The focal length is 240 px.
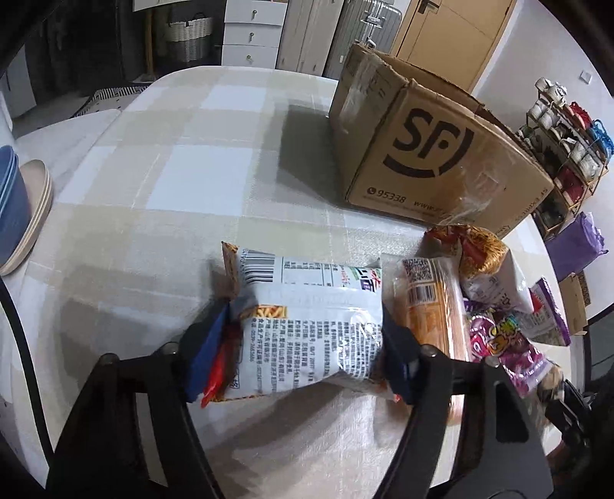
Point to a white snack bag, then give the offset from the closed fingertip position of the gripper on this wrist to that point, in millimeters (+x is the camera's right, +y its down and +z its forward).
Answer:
[307, 326], offset (2, -4, -47)

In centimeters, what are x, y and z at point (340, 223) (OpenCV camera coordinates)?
(3.1, -1.5, 18.9)

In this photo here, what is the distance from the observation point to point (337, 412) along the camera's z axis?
111 mm

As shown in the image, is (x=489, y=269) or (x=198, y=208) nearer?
(x=489, y=269)

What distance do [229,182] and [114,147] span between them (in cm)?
16.4

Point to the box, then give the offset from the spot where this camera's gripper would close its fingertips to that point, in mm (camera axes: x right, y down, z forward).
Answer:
(433, 153), offset (95, -98, 11)

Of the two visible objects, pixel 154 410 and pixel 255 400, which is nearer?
pixel 154 410

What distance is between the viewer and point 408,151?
144 millimetres

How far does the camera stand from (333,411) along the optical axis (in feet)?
0.364

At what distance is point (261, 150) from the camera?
0.217 meters

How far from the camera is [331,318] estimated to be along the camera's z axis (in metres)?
0.086

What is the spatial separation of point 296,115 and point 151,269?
24.0 cm

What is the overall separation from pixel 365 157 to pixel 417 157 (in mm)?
38

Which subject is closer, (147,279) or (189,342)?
(189,342)

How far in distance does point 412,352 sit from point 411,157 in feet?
0.432

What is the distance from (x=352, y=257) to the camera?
0.174 meters

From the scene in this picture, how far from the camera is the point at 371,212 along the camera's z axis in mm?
202

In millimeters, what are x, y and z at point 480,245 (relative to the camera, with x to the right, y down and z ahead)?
(120, 2, 125)

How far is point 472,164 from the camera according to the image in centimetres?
14.1
